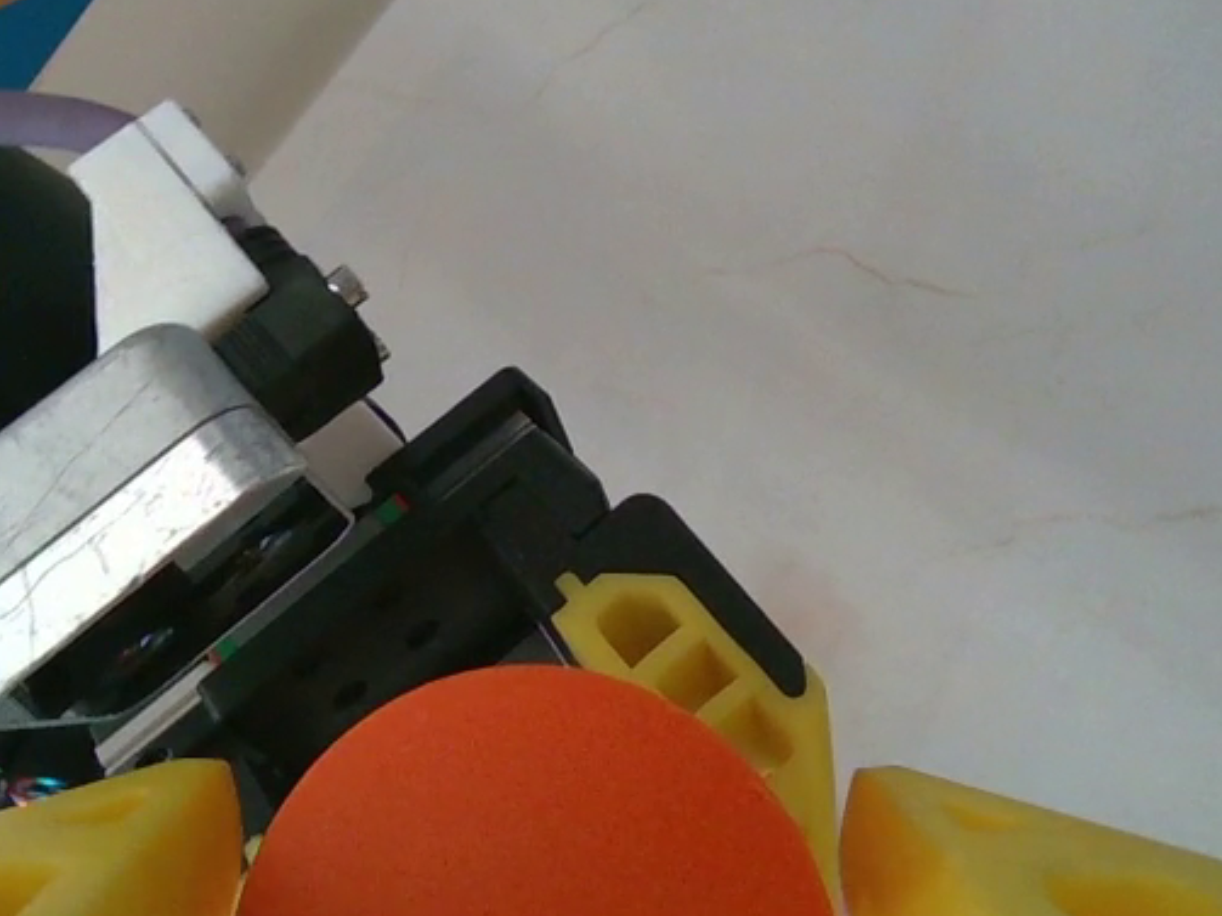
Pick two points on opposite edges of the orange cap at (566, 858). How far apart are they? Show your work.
Real span ≈ 4.4 cm
Opposite edges: (258, 858), (812, 858)
Apparent span = 812 − 258 = 554 px
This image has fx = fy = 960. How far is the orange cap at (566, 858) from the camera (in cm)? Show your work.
Depth = focal length × real span ÷ apparent span = 960 × 4.4 ÷ 554 = 7.6 cm
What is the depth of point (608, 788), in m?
0.076
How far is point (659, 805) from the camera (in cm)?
7.5
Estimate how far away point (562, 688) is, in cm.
7.9
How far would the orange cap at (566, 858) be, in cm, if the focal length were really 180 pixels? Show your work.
Depth = focal length × real span ÷ apparent span = 180 × 4.4 ÷ 554 = 1.4 cm
